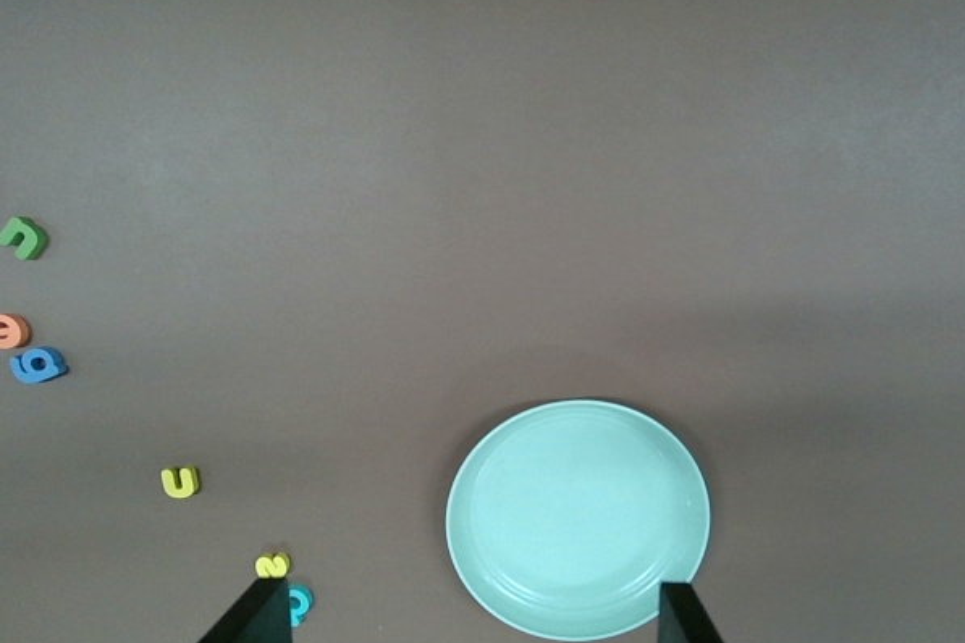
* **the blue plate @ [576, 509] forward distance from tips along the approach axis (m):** 0.316
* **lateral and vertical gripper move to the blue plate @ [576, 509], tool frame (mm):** 57 right and 88 down
